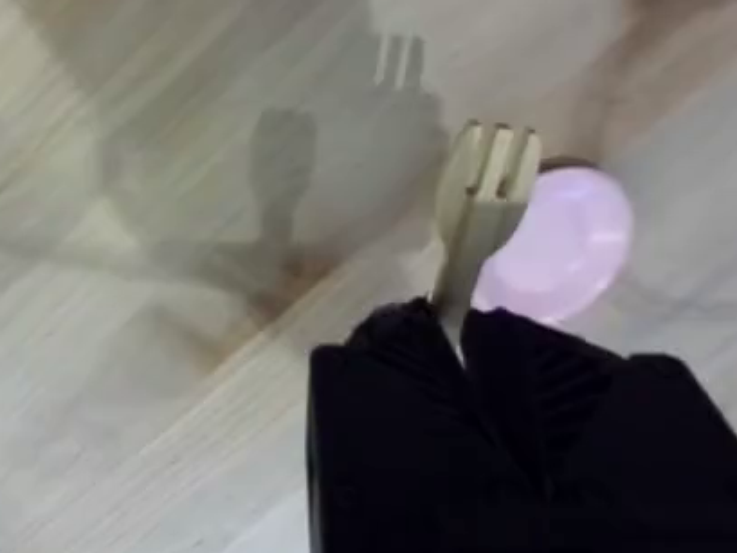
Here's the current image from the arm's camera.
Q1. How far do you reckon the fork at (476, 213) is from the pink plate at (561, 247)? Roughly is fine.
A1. 13 cm

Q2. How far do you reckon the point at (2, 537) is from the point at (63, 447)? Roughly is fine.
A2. 6 cm

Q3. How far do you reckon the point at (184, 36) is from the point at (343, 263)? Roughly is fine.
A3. 11 cm

